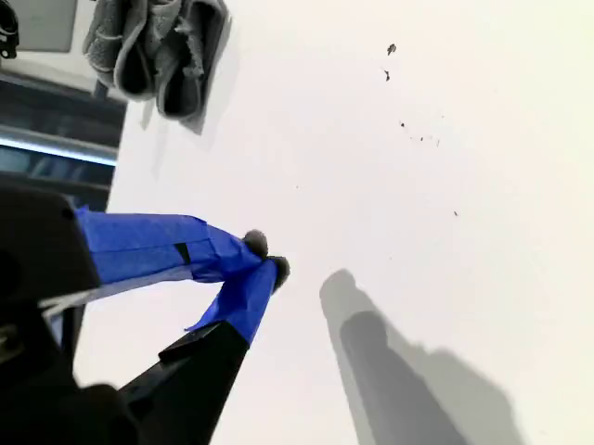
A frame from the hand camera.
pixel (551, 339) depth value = 3.3 inches
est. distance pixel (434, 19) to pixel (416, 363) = 3.8 inches
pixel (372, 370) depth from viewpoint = 4.9 inches
